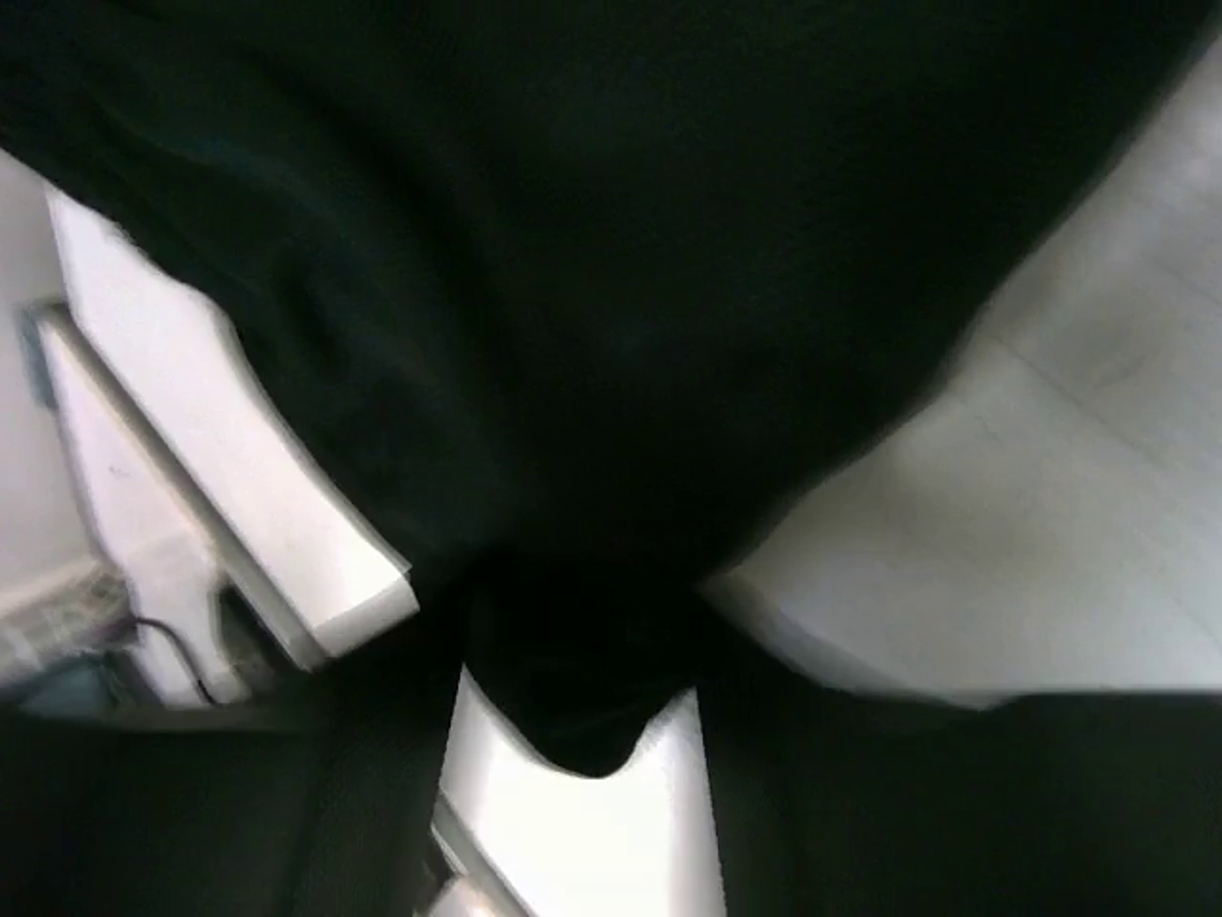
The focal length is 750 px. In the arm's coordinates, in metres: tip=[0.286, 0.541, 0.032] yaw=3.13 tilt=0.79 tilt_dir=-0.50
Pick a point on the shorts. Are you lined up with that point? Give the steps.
Shorts: pixel (575, 249)
Where the gripper would land, going straight down: (579, 553)
Offset right in the image ≈ -0.002 m
Offset up in the image ≈ 0.060 m
Image right, in the arm's axes = (cos(yaw), sin(yaw)) = (cos(3.13), sin(3.13)) = (-1.000, 0.012)
Image up, in the arm's axes = (-sin(yaw), cos(yaw)) = (-0.012, -1.000)
Move = offset right * image right + offset up * image up = -0.002 * (-1.000, 0.012) + 0.060 * (-0.012, -1.000) = (0.001, -0.060) m
New position = tip + move = (0.286, 0.541) + (0.001, -0.060) = (0.287, 0.481) m
Distance to move = sqrt(0.001^2 + (-0.060)^2) = 0.060 m
Lined up (within 0.02 m)? 0.060 >= 0.02, so no
